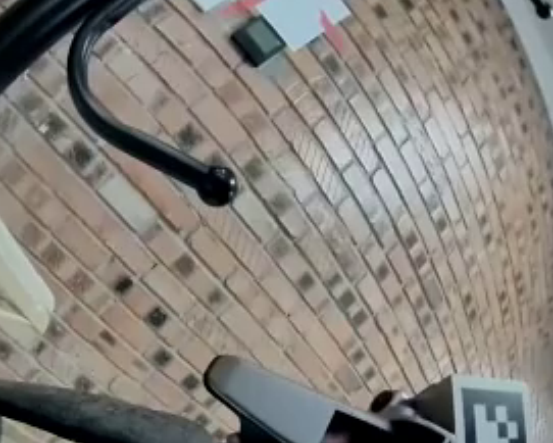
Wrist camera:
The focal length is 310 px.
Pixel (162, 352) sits 0.566 meters from the camera.
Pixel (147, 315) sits 0.552 meters from the camera.
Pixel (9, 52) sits 0.110 meters from the camera.
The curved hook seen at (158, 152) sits 0.138 meters from the camera.
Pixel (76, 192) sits 0.491 meters from the camera.
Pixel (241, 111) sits 0.614 meters from the camera.
